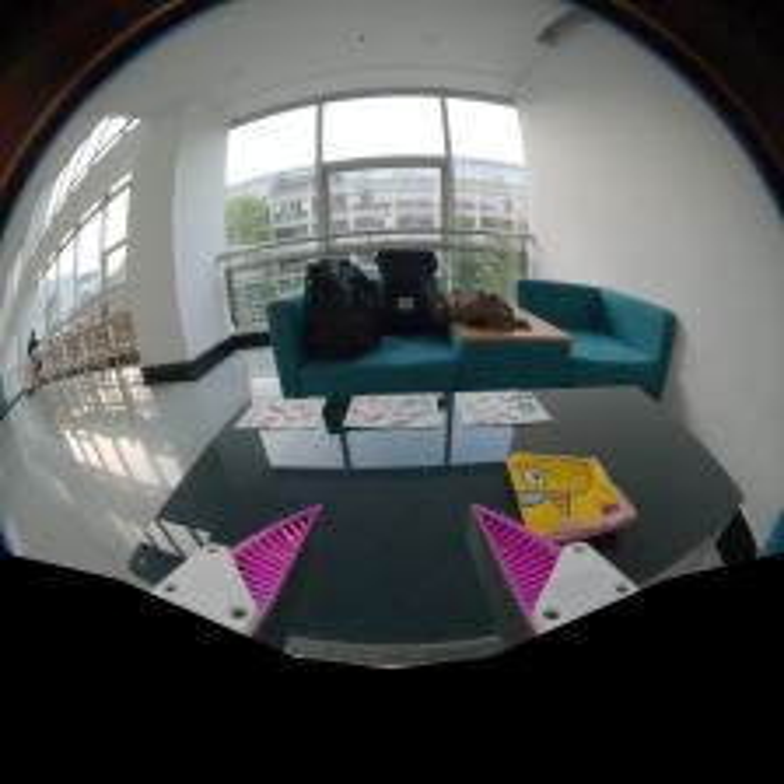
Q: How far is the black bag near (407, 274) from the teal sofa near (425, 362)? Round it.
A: 56 cm
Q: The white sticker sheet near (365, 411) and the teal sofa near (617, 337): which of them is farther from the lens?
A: the teal sofa
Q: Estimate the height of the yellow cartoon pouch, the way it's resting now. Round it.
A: 4 cm
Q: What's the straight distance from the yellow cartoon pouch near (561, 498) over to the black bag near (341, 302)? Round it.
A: 93 cm
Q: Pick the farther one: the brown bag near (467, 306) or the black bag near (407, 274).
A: the black bag
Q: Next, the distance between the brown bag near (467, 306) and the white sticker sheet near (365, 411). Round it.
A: 66 cm
